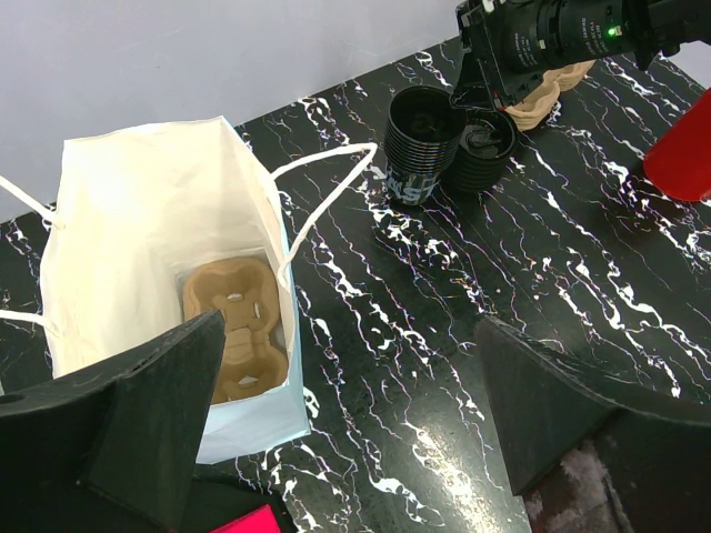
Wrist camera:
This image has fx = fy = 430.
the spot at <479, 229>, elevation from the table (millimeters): 0
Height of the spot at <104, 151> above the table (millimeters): 258
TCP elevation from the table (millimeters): 365
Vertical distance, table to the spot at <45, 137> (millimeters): 102
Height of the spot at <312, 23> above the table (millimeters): 119
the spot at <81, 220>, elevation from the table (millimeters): 246
